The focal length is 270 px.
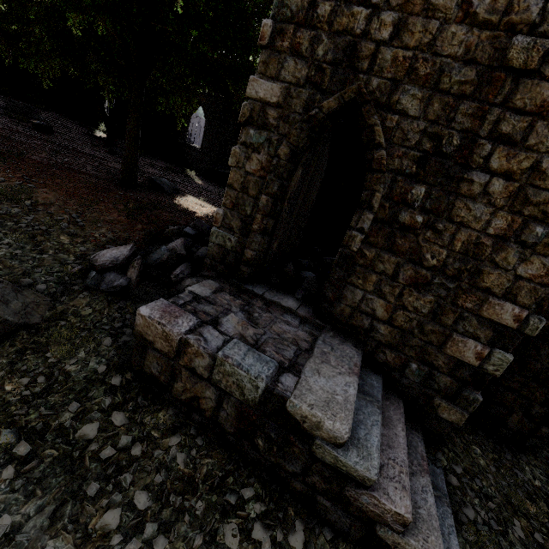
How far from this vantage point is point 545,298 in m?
4.24

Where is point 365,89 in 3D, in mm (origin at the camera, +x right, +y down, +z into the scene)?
(1486, -3007, 4465)

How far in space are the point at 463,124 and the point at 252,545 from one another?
6.42 meters

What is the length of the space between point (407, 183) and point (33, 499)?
6544 millimetres

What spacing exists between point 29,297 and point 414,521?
708 centimetres

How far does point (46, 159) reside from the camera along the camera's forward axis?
952 centimetres

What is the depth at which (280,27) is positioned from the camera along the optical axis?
15.4ft

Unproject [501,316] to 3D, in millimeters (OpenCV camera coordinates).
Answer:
(3687, 676, 4461)

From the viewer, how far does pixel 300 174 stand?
18.4ft

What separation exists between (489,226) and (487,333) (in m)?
1.78

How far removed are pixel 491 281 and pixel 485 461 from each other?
12.2 feet

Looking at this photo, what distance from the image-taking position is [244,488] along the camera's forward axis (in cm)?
378

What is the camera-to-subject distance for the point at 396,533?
3.39 m

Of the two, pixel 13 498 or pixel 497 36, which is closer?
pixel 13 498

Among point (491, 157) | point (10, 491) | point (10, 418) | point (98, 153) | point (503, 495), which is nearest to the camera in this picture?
point (10, 491)

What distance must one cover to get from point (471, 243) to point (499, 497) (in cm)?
454

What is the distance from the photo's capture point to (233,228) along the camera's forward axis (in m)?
5.90

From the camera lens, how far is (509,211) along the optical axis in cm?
416

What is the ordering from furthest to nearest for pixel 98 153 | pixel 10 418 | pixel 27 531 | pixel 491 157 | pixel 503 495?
pixel 98 153 → pixel 503 495 → pixel 491 157 → pixel 10 418 → pixel 27 531

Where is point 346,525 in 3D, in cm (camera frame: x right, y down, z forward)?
(97, 338, 370)

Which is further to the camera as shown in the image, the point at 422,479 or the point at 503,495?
the point at 503,495

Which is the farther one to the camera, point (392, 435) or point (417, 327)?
point (417, 327)

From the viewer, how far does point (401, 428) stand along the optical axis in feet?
15.1
